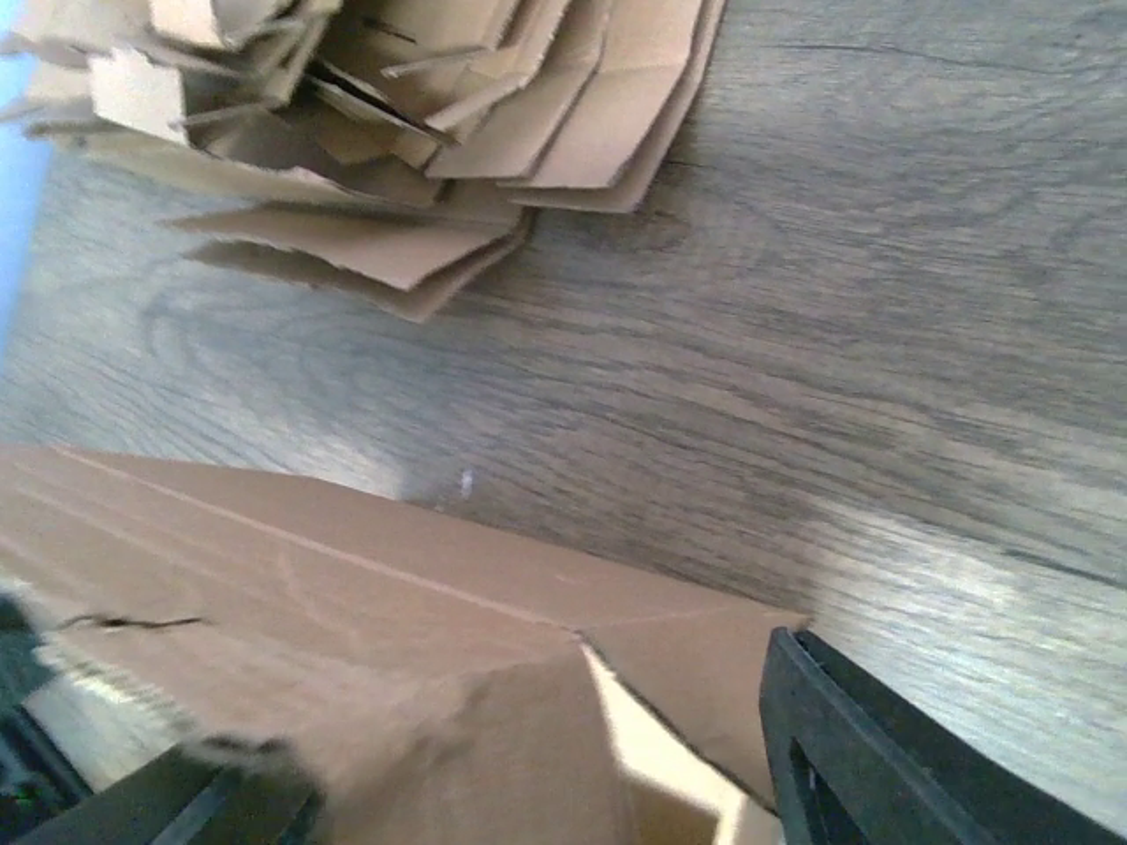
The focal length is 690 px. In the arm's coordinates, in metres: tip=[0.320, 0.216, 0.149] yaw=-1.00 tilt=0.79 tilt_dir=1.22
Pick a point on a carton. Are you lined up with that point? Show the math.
Carton: pixel (358, 113)
Where the gripper would land if it went straight down: (801, 599)
Error right in the picture ≈ -0.163 m
Error up in the picture ≈ 0.195 m
Picture right, in the arm's axes = (cos(yaw), sin(yaw)) = (cos(-1.00), sin(-1.00)) = (0.540, -0.841)
Picture up, in the arm's axes = (-sin(yaw), cos(yaw)) = (0.841, 0.540)
Move = error right × picture right + error up × picture up = -0.163 × (0.540, -0.841) + 0.195 × (0.841, 0.540) = (0.076, 0.242) m
New position = tip + move = (0.320, 0.216) + (0.076, 0.242) = (0.396, 0.458) m
Distance to move = √(0.076² + 0.242²) = 0.254 m
Lined up (within 0.02 m)? 0.254 ≥ 0.02, so no
